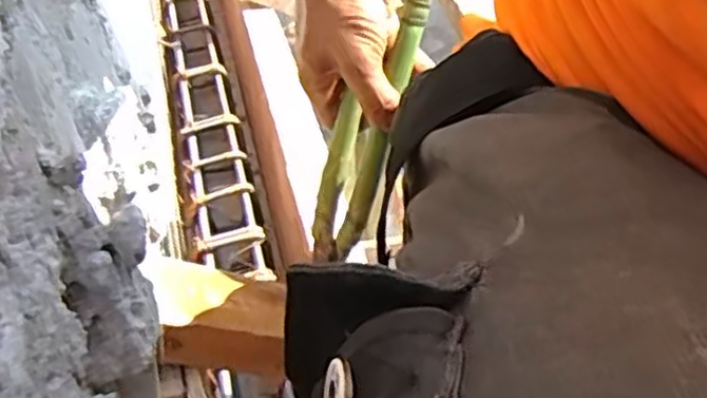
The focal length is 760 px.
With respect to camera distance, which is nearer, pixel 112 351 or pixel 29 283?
pixel 29 283

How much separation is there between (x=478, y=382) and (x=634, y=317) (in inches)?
1.37

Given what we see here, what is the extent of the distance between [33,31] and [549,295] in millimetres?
239

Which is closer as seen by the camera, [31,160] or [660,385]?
[660,385]

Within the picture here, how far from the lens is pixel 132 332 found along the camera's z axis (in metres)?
0.354

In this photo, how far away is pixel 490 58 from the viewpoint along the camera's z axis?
32.5cm

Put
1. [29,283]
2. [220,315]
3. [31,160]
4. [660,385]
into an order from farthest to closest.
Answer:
[220,315] > [31,160] > [29,283] > [660,385]

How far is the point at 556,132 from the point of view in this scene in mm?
231

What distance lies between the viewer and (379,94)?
46.6 centimetres

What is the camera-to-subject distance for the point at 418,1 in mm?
465

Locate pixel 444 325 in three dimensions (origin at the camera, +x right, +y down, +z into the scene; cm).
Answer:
(2.1, 2.9, 18.0)

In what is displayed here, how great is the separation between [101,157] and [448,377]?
223mm

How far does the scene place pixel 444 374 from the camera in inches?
6.68

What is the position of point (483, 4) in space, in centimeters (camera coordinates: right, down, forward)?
(19.3, -28.7, 108.8)

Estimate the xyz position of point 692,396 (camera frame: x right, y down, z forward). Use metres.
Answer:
(0.059, 0.034, 0.134)

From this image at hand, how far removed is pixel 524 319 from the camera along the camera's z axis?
170 mm

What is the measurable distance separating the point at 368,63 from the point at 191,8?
1.085 metres

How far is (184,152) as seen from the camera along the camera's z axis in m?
0.927

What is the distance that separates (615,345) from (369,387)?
6.0 centimetres

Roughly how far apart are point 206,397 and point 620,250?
353 millimetres

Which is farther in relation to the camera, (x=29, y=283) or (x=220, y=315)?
(x=220, y=315)

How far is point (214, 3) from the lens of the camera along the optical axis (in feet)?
4.032

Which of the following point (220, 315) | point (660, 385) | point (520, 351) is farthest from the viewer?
point (220, 315)
